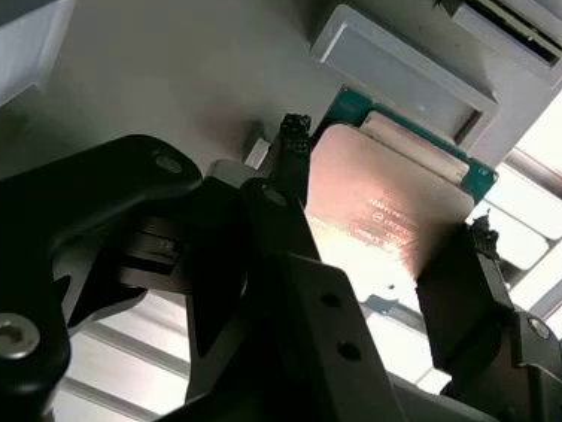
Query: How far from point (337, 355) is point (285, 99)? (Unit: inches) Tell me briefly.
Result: Somewhere around 5 in.
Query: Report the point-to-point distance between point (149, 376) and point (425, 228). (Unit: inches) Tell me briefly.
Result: Roughly 7 in in a straight line.
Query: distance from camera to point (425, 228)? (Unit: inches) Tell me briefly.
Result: Somewhere near 6 in.
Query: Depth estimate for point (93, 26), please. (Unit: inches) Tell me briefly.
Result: Maybe 7 in.
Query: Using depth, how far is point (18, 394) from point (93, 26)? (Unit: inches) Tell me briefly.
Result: About 6 in.
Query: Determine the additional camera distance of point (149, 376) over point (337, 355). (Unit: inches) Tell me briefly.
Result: Around 8 in deeper.
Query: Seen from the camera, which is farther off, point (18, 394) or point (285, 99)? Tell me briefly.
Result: That's point (285, 99).
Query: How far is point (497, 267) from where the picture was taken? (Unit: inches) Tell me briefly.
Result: Maybe 5 in.
